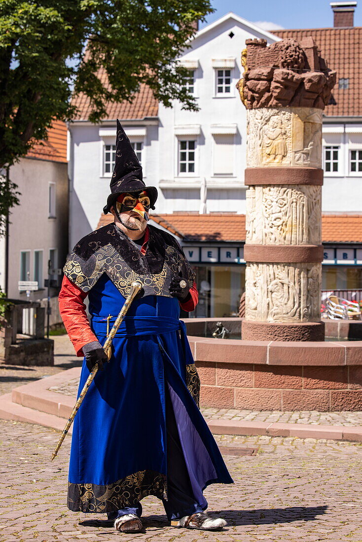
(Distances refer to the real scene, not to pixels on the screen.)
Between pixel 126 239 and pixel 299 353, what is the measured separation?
4.83 m

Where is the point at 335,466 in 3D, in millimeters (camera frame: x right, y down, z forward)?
(1377, 1745, 7496)

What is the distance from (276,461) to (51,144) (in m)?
30.4

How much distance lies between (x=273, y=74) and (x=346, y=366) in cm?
379

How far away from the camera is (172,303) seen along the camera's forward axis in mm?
5352

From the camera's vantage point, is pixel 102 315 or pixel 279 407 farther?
pixel 279 407

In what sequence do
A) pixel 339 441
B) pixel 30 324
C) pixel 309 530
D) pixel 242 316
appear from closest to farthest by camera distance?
pixel 309 530, pixel 339 441, pixel 242 316, pixel 30 324

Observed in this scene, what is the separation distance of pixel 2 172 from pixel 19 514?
25.9m

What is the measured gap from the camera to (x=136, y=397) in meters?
5.08

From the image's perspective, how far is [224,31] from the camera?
32531 mm

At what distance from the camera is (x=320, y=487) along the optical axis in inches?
254

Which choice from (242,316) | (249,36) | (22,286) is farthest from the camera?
(249,36)

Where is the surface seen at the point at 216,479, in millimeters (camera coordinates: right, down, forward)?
(222, 1296, 5223)

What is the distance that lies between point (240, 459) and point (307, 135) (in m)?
4.69

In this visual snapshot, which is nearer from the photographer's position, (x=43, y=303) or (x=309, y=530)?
(x=309, y=530)

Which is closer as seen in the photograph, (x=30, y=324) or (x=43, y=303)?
(x=30, y=324)

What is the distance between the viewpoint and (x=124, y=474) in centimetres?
500

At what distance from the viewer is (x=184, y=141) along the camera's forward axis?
109 feet

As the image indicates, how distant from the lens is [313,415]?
970 cm

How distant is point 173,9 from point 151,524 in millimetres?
17792

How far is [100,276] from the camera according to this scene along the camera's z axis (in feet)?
17.1

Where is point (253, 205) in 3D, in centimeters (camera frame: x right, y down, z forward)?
(94, -85, 1088)

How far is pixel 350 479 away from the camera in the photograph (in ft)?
22.5
